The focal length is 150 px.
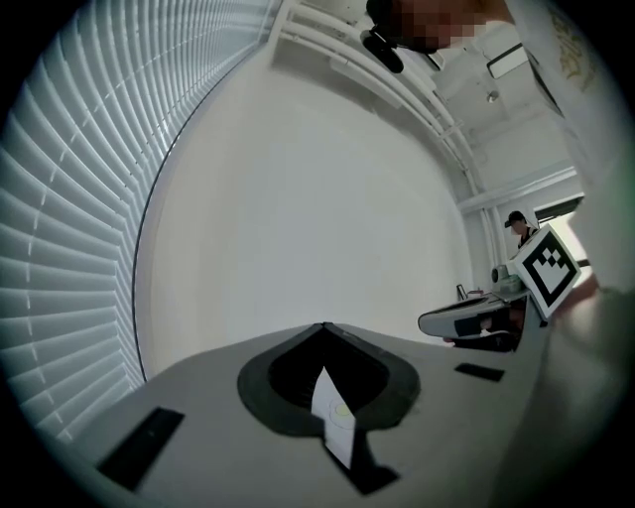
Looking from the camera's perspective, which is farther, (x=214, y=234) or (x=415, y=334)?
(x=415, y=334)

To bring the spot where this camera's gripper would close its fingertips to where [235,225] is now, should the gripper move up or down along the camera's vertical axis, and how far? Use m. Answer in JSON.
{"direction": "up", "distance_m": 0.148}

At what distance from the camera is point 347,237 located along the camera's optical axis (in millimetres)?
667

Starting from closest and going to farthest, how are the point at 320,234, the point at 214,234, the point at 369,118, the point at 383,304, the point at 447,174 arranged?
1. the point at 214,234
2. the point at 320,234
3. the point at 383,304
4. the point at 369,118
5. the point at 447,174

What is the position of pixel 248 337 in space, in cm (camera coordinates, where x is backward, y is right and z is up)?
(-43.5, -23.7, -28.6)

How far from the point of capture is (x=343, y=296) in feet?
1.992

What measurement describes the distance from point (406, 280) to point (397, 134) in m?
1.463

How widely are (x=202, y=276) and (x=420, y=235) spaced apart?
1.241 meters

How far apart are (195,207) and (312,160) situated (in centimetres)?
54.6

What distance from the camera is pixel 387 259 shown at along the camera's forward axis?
752mm

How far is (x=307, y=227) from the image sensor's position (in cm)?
59.1

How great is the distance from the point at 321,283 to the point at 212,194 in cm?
52.8

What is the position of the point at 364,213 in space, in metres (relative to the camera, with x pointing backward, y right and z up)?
(-0.740, 0.233, 0.201)

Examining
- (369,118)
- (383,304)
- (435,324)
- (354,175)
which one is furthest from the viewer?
(369,118)

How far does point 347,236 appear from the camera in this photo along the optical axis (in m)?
0.667

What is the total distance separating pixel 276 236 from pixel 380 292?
54.8cm

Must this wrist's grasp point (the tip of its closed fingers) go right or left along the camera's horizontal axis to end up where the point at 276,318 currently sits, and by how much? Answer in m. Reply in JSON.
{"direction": "left", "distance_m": 0.157}

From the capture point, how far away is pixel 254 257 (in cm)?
49.1

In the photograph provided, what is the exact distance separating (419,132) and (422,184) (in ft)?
4.388

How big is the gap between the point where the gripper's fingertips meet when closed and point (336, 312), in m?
0.512

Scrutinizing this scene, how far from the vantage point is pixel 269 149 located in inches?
22.63

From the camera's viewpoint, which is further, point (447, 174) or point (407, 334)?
point (447, 174)

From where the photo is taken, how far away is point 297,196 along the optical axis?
595mm

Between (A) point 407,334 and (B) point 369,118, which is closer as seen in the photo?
(A) point 407,334

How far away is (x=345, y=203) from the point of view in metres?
0.698

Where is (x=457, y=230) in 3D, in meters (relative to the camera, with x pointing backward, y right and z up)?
(-1.418, 1.674, 0.267)

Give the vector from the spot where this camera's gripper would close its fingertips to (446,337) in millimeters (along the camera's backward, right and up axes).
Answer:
(-10, 131, -39)
